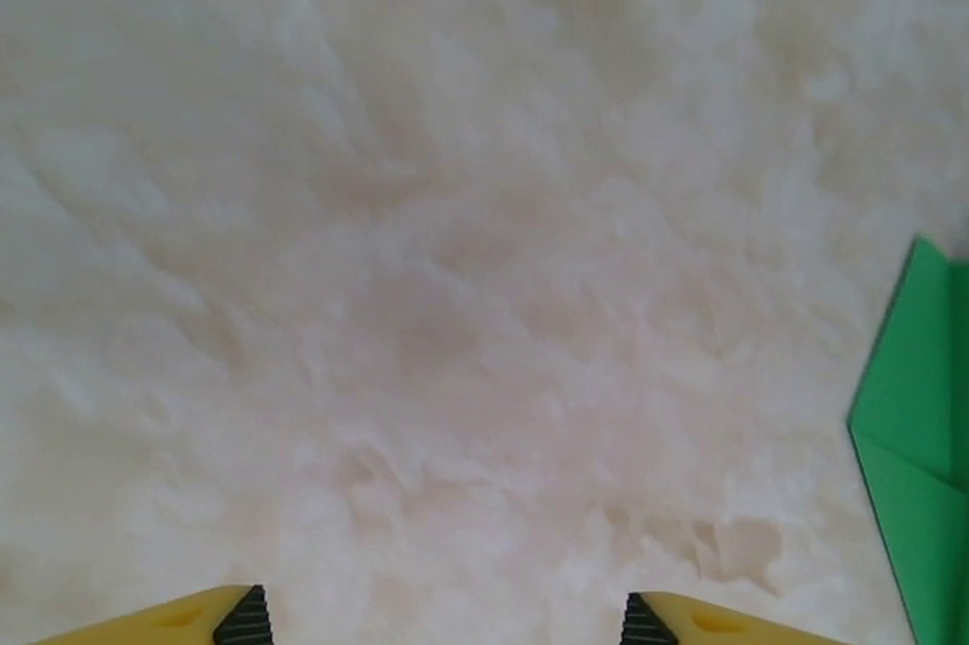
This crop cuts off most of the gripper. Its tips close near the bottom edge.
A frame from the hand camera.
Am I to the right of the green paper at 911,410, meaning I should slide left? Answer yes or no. No
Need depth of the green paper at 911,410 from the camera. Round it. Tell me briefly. The depth is 27 cm.
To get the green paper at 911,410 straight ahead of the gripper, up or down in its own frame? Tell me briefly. Go down.
